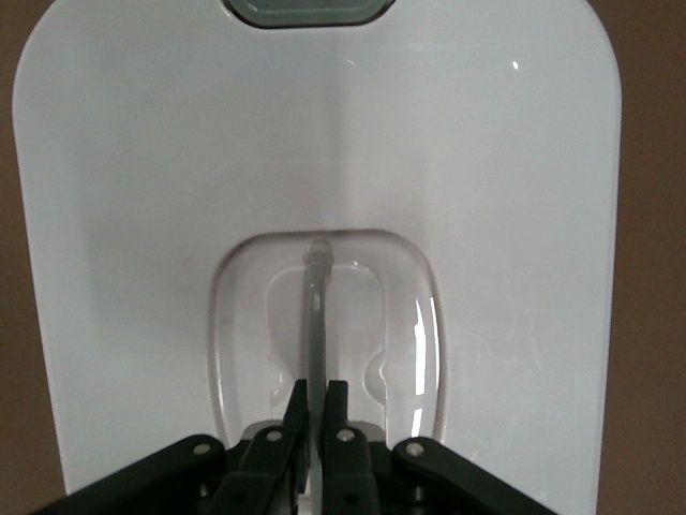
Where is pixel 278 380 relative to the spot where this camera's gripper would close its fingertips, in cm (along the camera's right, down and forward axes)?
(-1.9, -1.1, 1.7)

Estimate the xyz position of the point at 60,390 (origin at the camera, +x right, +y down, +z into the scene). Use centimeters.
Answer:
(-12.7, 5.7, 18.2)

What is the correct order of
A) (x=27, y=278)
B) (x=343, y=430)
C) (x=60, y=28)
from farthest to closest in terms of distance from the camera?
(x=27, y=278) > (x=60, y=28) > (x=343, y=430)

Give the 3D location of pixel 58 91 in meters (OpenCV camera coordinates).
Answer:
(-0.107, -0.063, 0.153)

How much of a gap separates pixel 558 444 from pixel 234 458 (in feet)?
0.503

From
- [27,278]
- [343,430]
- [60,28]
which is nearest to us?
[343,430]

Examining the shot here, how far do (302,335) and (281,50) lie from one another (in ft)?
0.368

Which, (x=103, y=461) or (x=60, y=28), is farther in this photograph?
(x=103, y=461)

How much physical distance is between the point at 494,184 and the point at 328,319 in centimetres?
8.7

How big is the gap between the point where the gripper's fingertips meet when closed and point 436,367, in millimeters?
55

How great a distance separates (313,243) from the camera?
0.558 ft

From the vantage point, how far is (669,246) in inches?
6.92

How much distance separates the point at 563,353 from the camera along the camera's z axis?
181mm

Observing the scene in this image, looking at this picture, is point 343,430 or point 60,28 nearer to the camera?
point 343,430

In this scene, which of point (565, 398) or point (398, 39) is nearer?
point (398, 39)

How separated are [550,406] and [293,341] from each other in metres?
0.120

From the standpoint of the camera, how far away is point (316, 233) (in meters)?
0.170

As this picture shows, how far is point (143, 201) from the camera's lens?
6.66 inches

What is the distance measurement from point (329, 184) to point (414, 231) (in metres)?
0.039

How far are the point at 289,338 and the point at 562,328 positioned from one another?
0.118 meters

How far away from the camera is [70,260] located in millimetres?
170

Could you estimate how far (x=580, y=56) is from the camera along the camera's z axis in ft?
0.499

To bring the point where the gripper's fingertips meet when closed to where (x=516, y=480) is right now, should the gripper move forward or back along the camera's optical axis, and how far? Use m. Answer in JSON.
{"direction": "forward", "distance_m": 0.029}

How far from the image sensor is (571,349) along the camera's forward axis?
181 millimetres

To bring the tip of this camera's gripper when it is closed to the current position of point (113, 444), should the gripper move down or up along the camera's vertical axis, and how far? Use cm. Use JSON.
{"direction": "down", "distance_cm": 2.1}

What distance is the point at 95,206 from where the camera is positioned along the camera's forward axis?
0.547ft

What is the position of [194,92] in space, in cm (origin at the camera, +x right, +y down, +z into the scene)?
(-5.8, -6.5, 15.9)
